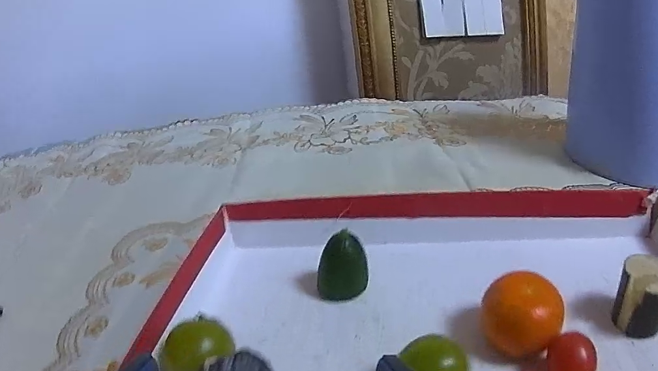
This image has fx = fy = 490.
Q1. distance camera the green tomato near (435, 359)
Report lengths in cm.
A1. Roughly 18.8 cm from the viewpoint.

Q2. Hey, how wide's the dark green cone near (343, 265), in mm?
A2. The dark green cone near (343, 265): about 29 mm.

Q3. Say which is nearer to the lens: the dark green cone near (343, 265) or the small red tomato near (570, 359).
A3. The small red tomato, by the look of it.

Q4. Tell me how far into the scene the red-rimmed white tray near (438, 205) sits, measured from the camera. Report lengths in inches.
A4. Its depth is about 12.0 in.

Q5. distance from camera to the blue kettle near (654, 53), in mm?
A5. 285 mm.

